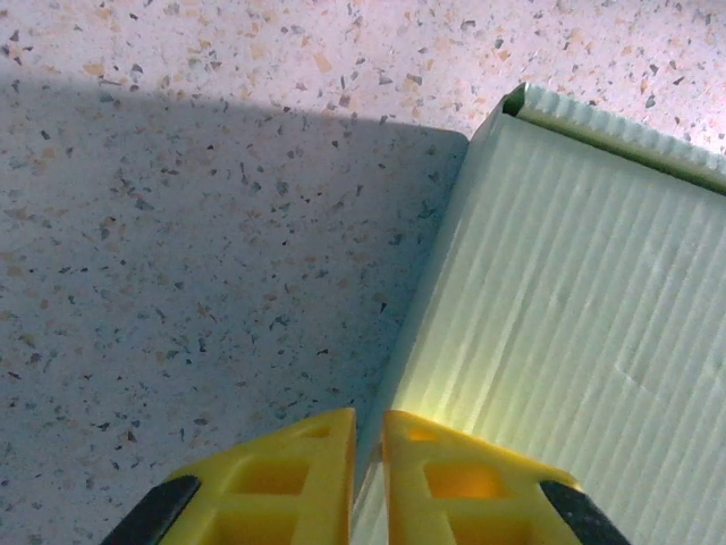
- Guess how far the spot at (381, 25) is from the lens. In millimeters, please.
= 119
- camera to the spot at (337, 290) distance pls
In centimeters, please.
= 12.7
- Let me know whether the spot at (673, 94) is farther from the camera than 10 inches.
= No.
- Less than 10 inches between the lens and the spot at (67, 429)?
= Yes.
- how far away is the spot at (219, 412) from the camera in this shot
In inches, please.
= 4.9
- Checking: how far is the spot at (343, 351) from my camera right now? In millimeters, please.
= 129
